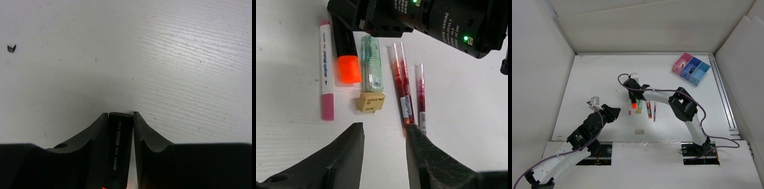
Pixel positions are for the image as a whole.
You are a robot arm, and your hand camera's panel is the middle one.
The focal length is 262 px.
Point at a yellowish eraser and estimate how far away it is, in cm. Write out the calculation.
Location: (370, 101)
Endpoints: (357, 101), (384, 101)
Span in pixels = 384 - 357 = 27 px
Physical span ≈ 3.5 cm
Distance = focal length · physical span / span in pixels = 262 · 3.5 / 27 = 34.0 cm
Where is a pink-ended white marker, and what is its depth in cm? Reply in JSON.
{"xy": [325, 79], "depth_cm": 30.1}
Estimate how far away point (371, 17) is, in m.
0.255
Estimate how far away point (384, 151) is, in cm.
34.8
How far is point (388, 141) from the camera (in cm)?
35.7
